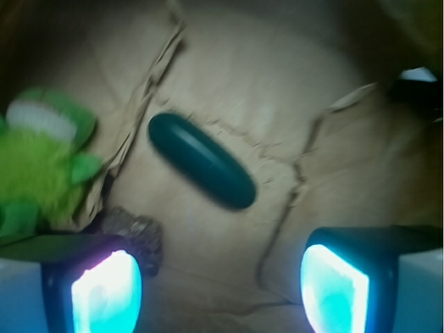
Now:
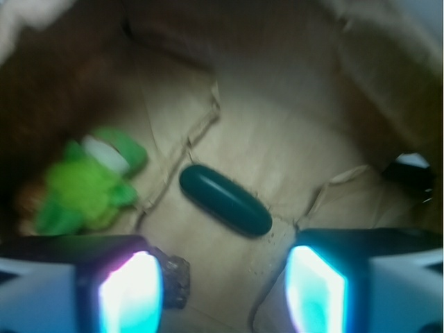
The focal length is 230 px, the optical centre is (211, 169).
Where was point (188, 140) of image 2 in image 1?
[151, 78]
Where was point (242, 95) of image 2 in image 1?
[213, 11]
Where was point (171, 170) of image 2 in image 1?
[136, 119]
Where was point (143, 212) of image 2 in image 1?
[109, 174]
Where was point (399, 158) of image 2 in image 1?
[404, 74]
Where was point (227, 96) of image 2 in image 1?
[193, 15]
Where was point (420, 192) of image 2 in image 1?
[431, 111]
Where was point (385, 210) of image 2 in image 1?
[393, 136]
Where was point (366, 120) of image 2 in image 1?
[367, 29]
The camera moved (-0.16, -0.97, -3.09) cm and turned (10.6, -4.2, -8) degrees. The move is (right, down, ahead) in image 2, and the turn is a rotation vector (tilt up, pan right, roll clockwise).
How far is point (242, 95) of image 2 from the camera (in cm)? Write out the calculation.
In image 1: (213, 11)
Lens distortion: too large to triangulate
Depth ≈ 18.1 cm
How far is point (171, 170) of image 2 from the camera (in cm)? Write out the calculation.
In image 1: (136, 119)
Lens distortion: small
Without the rotation = (136, 119) rotated by (-10.6, 4.2, 8) degrees = (160, 154)
Disparity in y = 154 - 170 = -16 px
Pixels from centre = 154 - 169 = -15 px
Depth = (focal length * move down - pixels from centre * move ahead) / disparity = (230 * (-0.97) - (-15) * (-3.09)) / (-16) = (-223.1 - 46.35) / (-16) = -269.45 / (-16) = 16.8 cm
